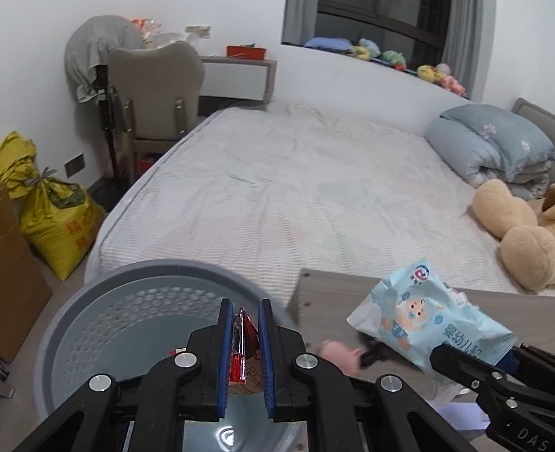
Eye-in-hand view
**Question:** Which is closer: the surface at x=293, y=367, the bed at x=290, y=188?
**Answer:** surface at x=293, y=367

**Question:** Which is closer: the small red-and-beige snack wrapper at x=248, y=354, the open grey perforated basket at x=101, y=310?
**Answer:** small red-and-beige snack wrapper

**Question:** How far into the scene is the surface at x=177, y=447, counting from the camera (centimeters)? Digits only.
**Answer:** 4.1

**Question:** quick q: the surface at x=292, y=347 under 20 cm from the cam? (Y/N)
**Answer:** Y.

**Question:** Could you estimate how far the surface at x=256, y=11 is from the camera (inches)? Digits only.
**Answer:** 51.7

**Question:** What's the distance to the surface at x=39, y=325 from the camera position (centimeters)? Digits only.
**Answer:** 73.1

